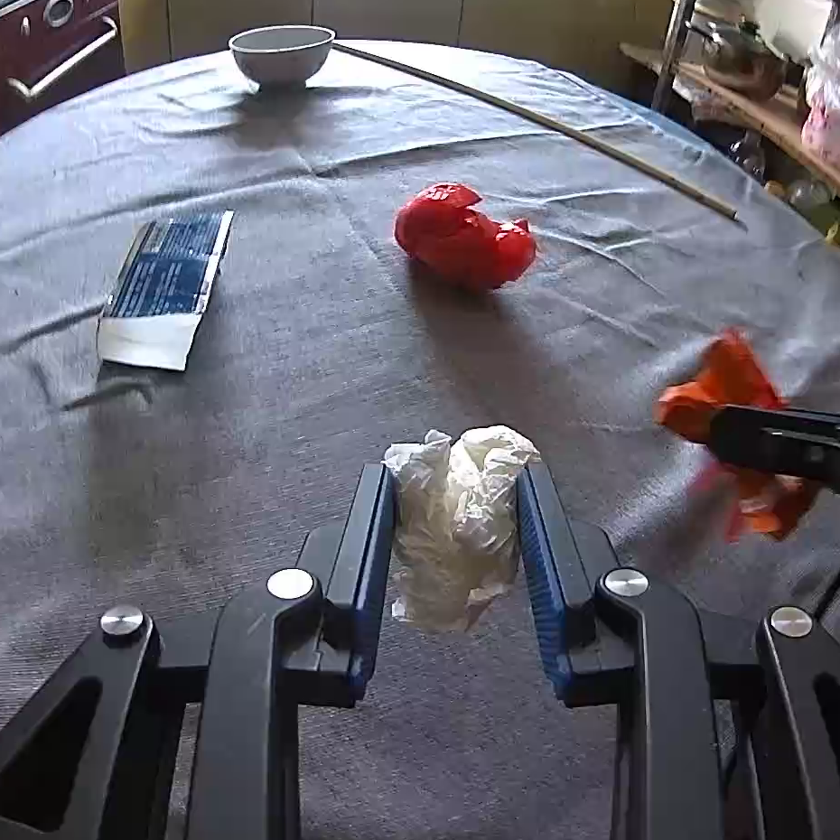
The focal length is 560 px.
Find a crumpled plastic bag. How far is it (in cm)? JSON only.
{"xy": [464, 248], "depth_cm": 30.2}
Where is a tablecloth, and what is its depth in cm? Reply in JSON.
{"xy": [306, 405], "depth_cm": 25.6}
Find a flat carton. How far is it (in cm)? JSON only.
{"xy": [166, 292], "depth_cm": 24.6}
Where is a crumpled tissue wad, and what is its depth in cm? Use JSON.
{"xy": [460, 531], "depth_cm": 11.4}
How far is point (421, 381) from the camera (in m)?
0.275
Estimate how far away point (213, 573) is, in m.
0.191
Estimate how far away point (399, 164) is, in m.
0.434
